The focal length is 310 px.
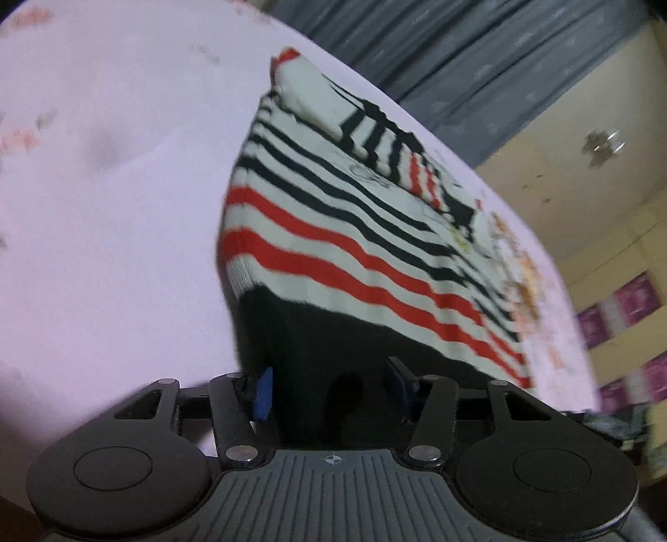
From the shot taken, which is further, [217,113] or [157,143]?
[217,113]

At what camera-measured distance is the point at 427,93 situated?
1484mm

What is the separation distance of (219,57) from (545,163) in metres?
2.362

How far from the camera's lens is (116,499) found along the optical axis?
3.8cm

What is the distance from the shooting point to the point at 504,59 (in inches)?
48.78

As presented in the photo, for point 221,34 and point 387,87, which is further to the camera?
point 387,87

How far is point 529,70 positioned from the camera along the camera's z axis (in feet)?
4.081

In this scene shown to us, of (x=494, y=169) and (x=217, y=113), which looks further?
(x=494, y=169)

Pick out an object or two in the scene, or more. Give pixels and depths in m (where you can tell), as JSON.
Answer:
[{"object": "striped sweater", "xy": [334, 234]}, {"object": "pink floral bed sheet", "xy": [104, 188], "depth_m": 0.123}]

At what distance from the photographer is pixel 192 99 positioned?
187mm

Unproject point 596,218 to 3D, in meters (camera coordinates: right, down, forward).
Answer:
(2.434, -0.584, 2.066)

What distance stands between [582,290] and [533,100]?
186.3 cm

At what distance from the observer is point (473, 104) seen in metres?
1.501

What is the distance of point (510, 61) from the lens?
1235 millimetres

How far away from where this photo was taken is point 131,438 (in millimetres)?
57

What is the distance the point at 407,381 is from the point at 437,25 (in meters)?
1.889

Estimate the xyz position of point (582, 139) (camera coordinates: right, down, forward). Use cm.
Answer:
(184.2, -105.2, 156.1)

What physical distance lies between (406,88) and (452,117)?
327 millimetres
